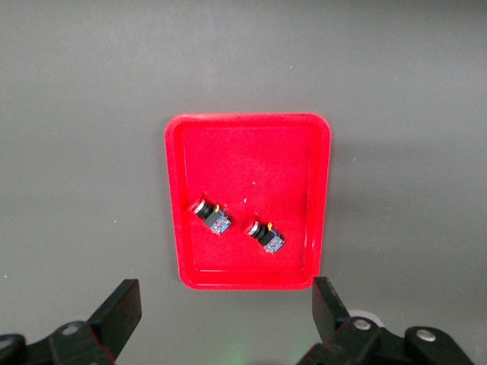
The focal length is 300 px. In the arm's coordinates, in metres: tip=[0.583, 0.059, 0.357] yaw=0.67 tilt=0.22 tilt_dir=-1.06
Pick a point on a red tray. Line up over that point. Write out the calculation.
Red tray: pixel (259, 165)
Going straight down, the gripper lands at: (246, 158)
Gap right in the picture ≈ 0.023 m
Gap up in the picture ≈ -0.012 m
Picture right, in the arm's axes = (cos(yaw), sin(yaw)) = (cos(0.67), sin(0.67)) = (0.784, 0.621)
Picture up, in the arm's axes = (-sin(yaw), cos(yaw)) = (-0.621, 0.784)
Move = gap right × picture right + gap up × picture up = 0.023 × (0.784, 0.621) + (-0.012) × (-0.621, 0.784) = (0.025, 0.005) m
New position = tip + move = (0.583, 0.059) + (0.025, 0.005) = (0.608, 0.064) m
Distance to move = √(0.025² + 0.005²) = 0.025 m
Lined up already (within 0.02 m)? 0.025 ≥ 0.02, so no
